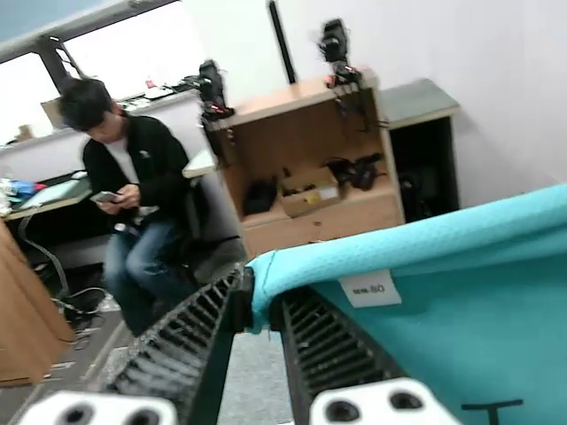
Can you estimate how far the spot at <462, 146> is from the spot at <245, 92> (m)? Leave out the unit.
1.03
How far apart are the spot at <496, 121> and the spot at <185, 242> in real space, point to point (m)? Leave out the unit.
1.43
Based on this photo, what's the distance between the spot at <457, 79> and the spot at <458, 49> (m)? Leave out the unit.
0.12
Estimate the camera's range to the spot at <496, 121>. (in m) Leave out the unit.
1.68
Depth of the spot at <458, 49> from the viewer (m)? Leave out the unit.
1.64
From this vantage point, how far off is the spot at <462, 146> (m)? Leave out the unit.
1.80
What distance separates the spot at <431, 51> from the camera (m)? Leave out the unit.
1.70
